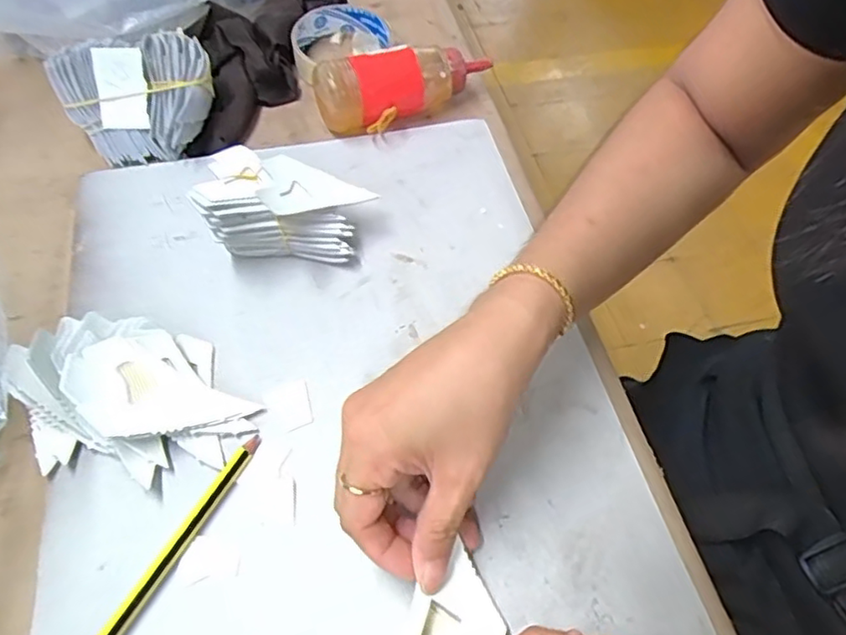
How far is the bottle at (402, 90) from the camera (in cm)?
49.2
